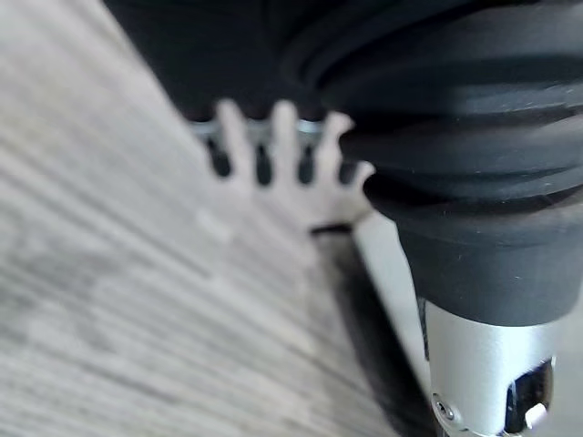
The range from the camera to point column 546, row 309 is 9 centimetres.
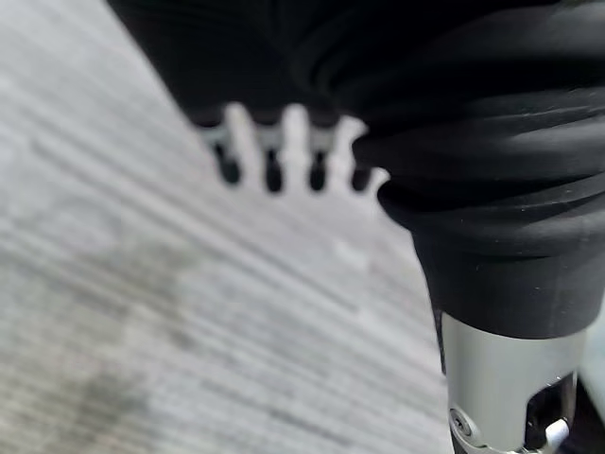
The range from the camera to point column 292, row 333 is 33 centimetres.
